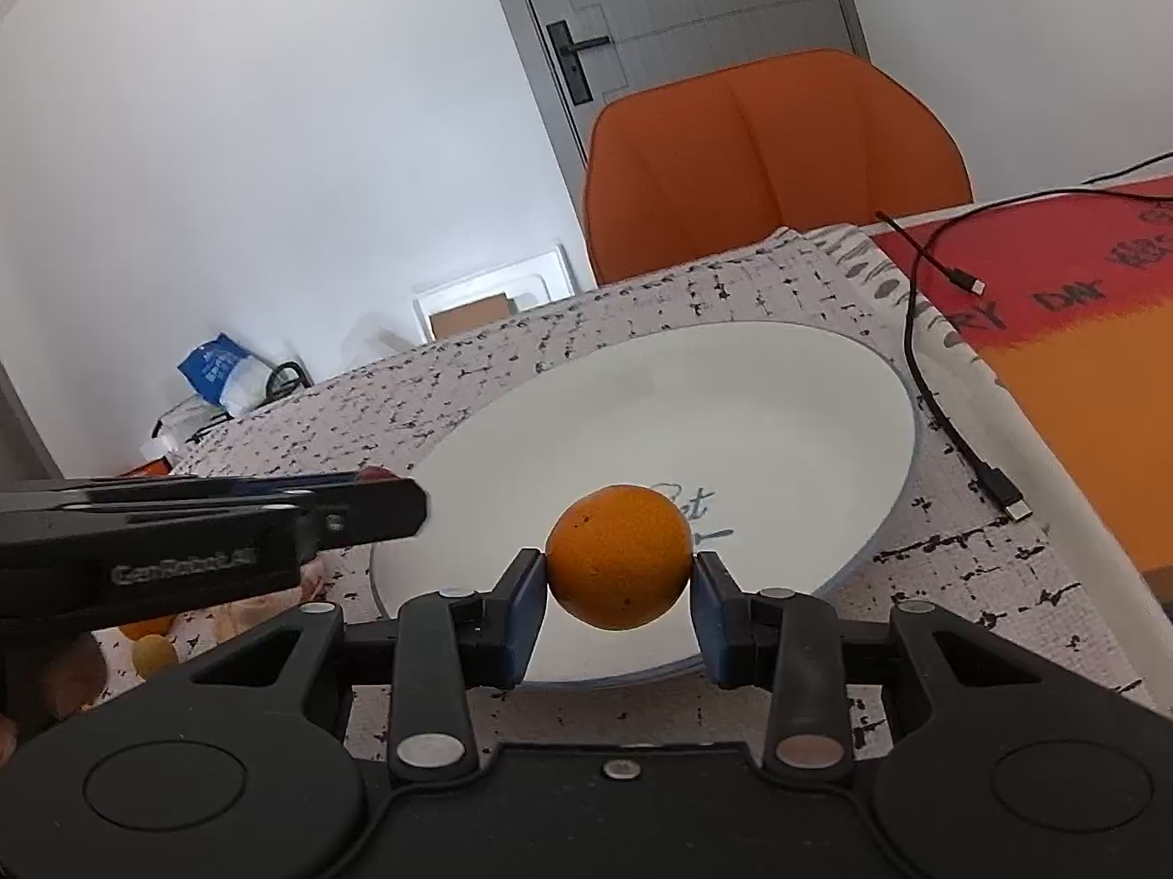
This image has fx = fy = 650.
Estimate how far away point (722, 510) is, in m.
0.244
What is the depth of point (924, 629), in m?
0.080
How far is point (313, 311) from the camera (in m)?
1.869
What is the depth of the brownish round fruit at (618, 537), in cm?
14.8
